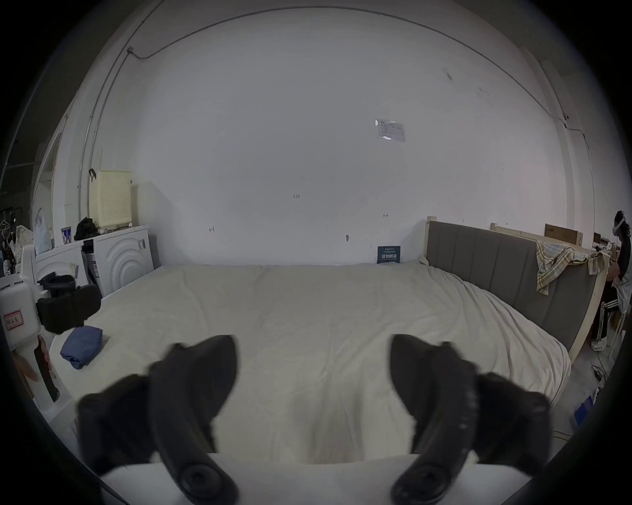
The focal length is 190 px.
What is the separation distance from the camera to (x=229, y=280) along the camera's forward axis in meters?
0.910

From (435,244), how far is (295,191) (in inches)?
38.43

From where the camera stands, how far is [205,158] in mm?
1106

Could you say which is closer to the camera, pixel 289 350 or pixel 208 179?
pixel 289 350

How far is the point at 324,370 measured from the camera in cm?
39.1

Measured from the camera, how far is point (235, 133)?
3.516 feet

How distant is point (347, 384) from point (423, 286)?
0.632 meters

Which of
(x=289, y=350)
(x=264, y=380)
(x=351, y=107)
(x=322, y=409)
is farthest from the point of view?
(x=351, y=107)

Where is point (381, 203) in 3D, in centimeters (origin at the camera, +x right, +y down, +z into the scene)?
(44.0, -34.0, 119.6)

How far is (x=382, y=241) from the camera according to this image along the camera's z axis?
125.3 cm

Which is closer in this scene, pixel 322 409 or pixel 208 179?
pixel 322 409

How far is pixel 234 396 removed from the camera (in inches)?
11.71

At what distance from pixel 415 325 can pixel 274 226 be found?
1.014 m

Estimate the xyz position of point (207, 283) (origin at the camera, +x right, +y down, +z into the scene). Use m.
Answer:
(-0.565, 0.157, 0.855)

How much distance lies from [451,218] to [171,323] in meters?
1.806

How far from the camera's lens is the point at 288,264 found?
1.281 meters

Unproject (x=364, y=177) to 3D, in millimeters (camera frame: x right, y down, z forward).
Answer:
(320, -505, 1158)

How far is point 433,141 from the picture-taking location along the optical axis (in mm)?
1080

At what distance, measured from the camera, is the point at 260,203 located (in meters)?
1.190

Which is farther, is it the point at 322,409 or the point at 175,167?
the point at 175,167

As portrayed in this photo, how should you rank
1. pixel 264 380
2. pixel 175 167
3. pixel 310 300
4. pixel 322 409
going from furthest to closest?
pixel 175 167, pixel 310 300, pixel 264 380, pixel 322 409

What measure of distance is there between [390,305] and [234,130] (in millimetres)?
1442

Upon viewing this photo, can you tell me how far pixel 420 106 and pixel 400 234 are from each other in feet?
3.479
